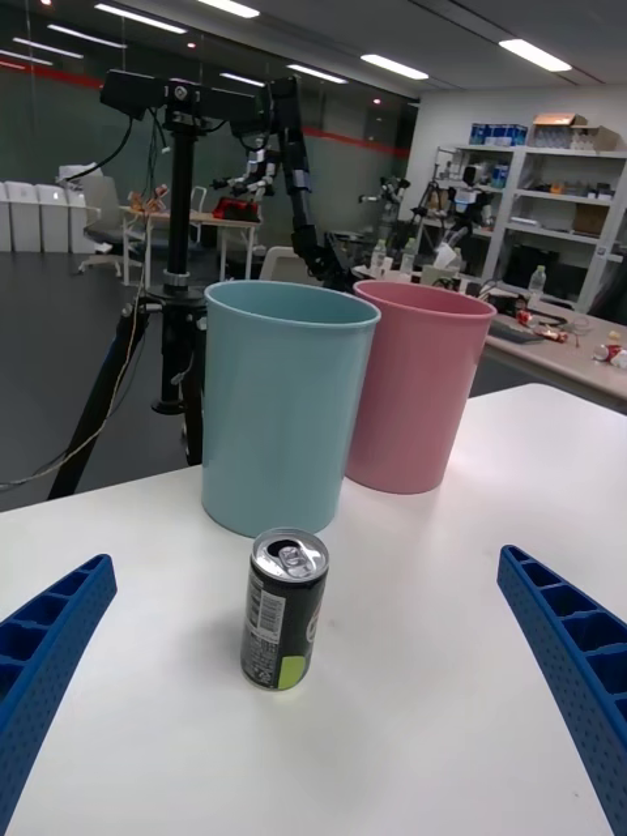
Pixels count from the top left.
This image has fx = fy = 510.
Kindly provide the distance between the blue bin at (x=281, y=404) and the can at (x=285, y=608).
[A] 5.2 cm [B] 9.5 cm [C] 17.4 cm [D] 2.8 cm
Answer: C
